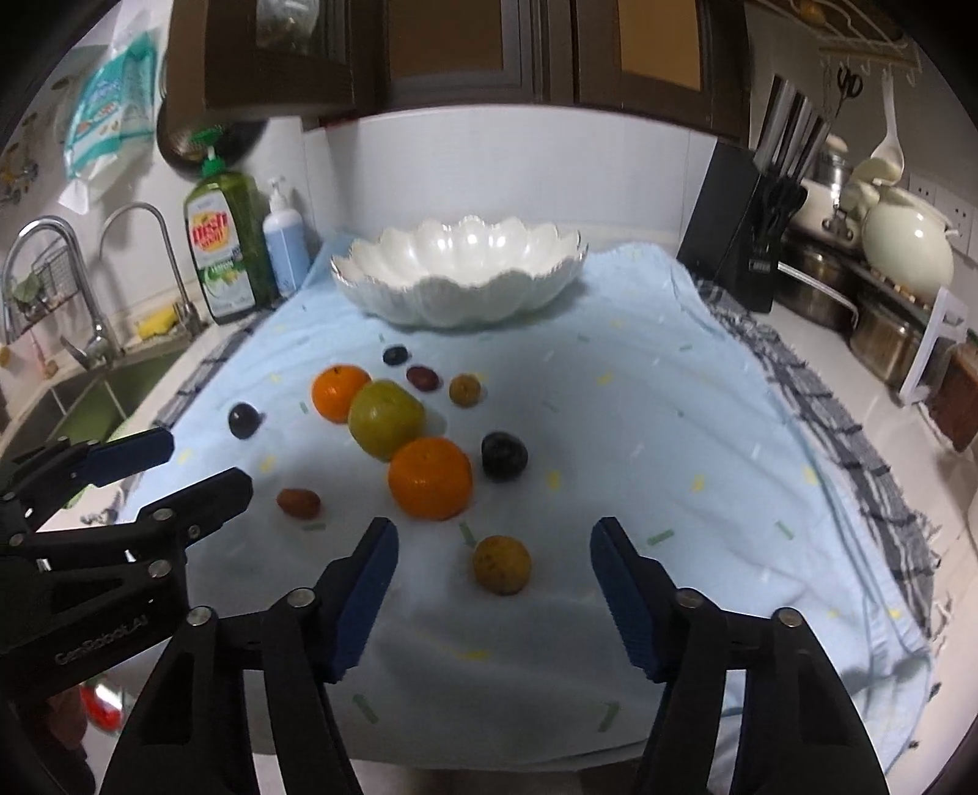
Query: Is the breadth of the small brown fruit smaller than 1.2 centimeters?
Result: nope
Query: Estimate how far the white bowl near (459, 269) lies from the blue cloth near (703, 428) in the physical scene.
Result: 37.3 centimeters
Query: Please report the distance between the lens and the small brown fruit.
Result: 15.7 centimeters
